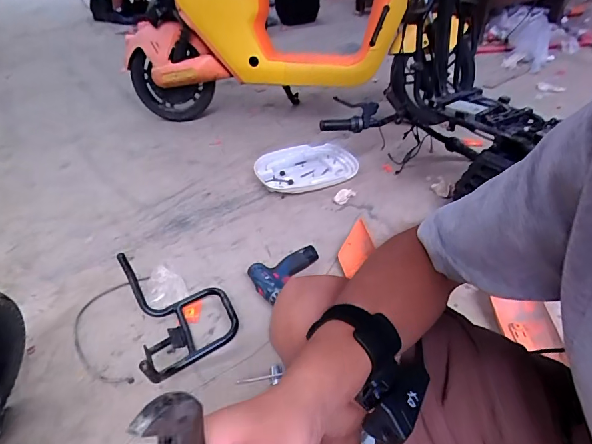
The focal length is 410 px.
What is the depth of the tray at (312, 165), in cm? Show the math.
Endpoints: (257, 178), (356, 158)
Real size: about 37.0 cm
Apparent size = sqrt((356 - 257)^2 + (178 - 158)^2) = 101 px
Distance = focal length * real size / apparent size = 410 * 37.0 / 101 = 150.2 cm
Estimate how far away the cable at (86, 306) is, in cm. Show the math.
Endpoints: (109, 287), (115, 384)
Real size: about 22.7 cm
Apparent size = sqrt((115 - 109)^2 + (384 - 287)^2) = 97 px
Distance = focal length * real size / apparent size = 410 * 22.7 / 97 = 95.9 cm
